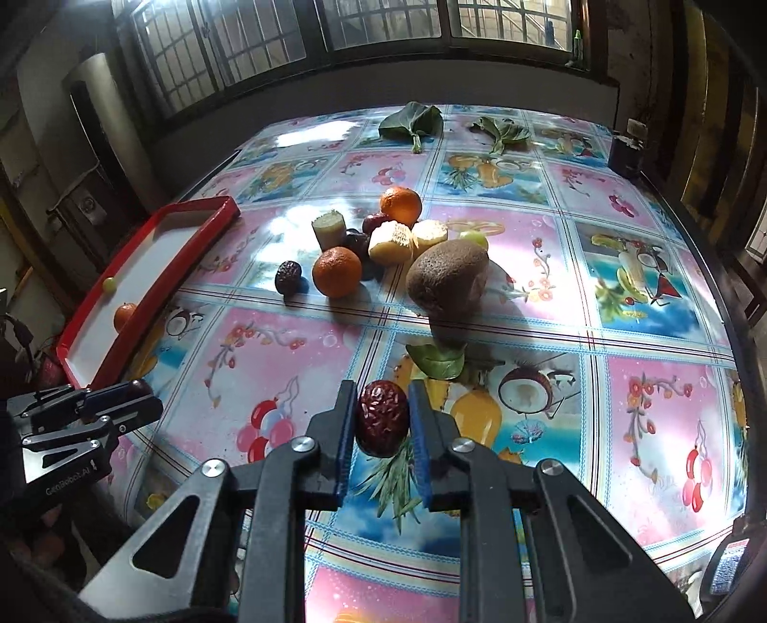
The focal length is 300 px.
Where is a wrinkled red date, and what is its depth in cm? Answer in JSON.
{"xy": [382, 427], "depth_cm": 10.3}
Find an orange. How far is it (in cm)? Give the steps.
Location: (336, 271)
Opposite edges: (321, 292), (353, 253)
Size in the image = sqrt((353 - 321)**2 + (292 - 253)**2) = 50 px
Actual size ~ 3.5 cm
Depth = focal length * actual size / size in the image = 300 * 3.5 / 50 = 21.0 cm
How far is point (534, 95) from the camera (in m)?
0.850
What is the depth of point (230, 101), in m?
1.126
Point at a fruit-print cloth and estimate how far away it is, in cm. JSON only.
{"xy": [600, 364], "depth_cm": 14.9}
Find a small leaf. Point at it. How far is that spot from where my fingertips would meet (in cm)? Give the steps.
Where the fingertips would meet: at (382, 397), depth ~ 12.9 cm
Small leaf: at (443, 364), depth ~ 17.1 cm
Forward = object depth - fingertip depth = 17.1 - 12.9 = 4.2 cm
Right of the fingertips ~ 3.6 cm
Down from the fingertips ~ -0.8 cm
Distance = sqrt(forward**2 + right**2 + down**2) = sqrt(4.2**2 + 3.6**2 + (-0.8)**2) = 5.6 cm
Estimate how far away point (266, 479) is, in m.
0.063
